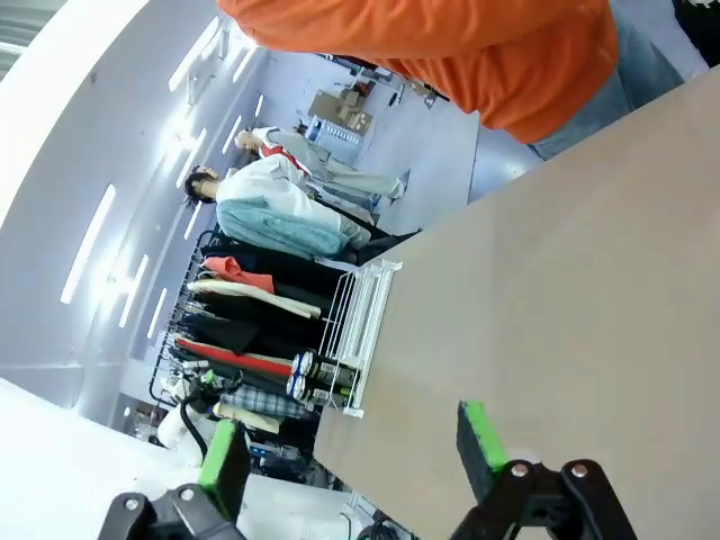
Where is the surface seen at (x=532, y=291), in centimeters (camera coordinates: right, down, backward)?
(24.3, 2.0, -54.1)

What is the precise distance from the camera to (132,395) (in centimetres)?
420.7

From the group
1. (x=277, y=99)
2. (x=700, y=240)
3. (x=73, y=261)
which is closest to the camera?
(x=700, y=240)

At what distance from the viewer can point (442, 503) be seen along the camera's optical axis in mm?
550

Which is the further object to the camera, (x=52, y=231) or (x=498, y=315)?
(x=52, y=231)

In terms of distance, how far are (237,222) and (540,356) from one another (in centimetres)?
163.3

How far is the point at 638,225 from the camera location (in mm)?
386

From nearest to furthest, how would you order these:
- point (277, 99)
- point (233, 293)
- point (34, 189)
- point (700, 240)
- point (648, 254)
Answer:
1. point (700, 240)
2. point (648, 254)
3. point (233, 293)
4. point (34, 189)
5. point (277, 99)

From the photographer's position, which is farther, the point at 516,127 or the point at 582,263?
the point at 516,127

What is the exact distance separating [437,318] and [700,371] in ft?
1.791

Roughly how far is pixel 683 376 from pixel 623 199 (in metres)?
0.232

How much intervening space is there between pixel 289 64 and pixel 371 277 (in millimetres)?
5217

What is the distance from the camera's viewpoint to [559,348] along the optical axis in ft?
1.493

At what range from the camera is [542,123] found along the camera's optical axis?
23.74 inches

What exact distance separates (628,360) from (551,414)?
119 millimetres

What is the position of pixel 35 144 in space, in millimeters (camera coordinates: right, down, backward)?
(-2159, -886, -1977)

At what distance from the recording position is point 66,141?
2.251m

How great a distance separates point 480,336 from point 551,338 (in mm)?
161

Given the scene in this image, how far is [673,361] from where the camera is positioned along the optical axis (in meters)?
0.297

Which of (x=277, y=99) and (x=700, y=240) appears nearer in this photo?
(x=700, y=240)

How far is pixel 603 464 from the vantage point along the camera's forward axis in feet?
1.084

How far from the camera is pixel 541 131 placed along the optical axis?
0.620 meters

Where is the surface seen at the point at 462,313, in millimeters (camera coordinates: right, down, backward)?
(180, 62, -703)
